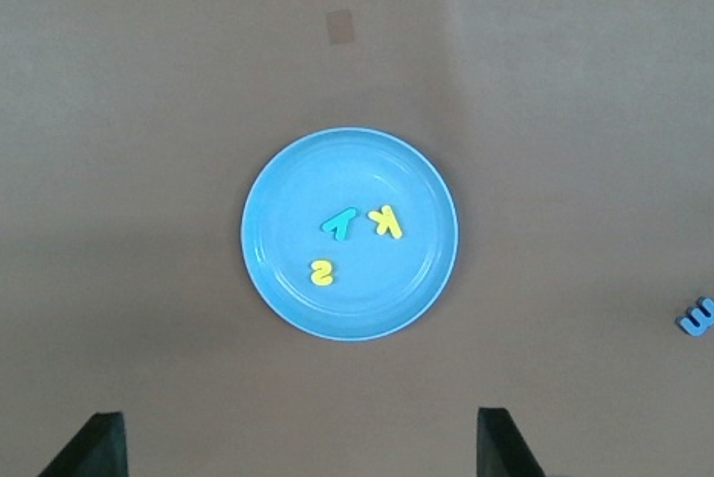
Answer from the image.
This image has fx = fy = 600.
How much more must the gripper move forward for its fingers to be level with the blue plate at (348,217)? Roughly 39.5 cm.
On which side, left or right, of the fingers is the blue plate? Right.
